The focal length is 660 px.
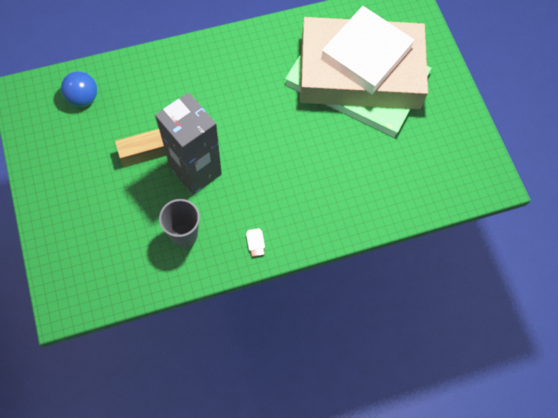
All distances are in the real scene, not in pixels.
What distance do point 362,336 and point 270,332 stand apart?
0.869ft

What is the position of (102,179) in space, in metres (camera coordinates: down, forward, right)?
(-0.055, 1.216, -0.326)

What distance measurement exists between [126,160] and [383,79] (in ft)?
1.621

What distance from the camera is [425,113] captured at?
4.240 feet

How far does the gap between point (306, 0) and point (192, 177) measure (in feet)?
4.468

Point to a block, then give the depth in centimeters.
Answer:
[140,148], 119.7 centimeters

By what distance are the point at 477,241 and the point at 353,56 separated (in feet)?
3.305

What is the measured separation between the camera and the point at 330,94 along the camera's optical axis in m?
1.226

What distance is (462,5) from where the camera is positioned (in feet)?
7.604

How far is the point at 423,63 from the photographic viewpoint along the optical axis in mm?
1233

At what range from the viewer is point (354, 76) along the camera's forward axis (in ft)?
3.926

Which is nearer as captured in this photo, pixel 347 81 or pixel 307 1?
pixel 347 81

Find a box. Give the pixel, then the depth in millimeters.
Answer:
(367, 49), 1201 millimeters

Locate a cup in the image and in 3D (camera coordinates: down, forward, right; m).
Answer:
(181, 221), at (0.023, 1.179, -0.176)

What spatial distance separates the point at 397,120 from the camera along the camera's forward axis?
125.5 centimetres

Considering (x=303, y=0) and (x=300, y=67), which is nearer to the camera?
(x=300, y=67)

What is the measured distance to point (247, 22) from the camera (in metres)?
1.353

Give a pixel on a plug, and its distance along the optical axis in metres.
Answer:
(255, 242), 1.172 metres

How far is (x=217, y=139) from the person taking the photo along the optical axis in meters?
1.091

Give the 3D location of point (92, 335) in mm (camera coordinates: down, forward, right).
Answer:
(358, 1857, -528)

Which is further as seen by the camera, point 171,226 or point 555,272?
point 555,272
